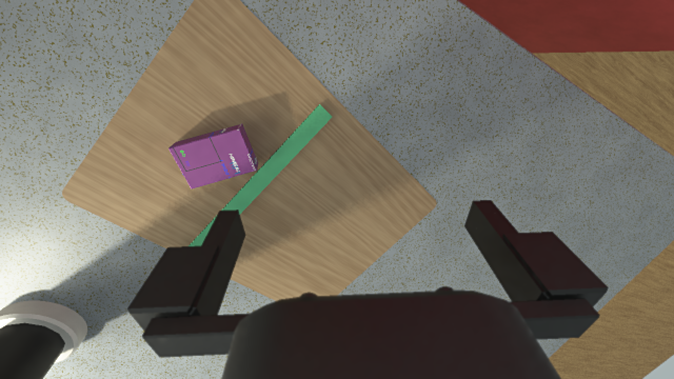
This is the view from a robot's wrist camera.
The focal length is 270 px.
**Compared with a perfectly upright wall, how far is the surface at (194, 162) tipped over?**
approximately 90°

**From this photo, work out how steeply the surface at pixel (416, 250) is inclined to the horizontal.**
approximately 0°

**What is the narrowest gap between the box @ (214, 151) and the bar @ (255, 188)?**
approximately 5 millimetres

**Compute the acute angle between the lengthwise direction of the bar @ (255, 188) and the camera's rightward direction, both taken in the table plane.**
approximately 44°

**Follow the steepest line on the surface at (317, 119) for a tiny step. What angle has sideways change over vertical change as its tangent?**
approximately 89°

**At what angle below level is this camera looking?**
approximately 61°

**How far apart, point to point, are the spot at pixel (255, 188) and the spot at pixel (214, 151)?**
approximately 62 millimetres

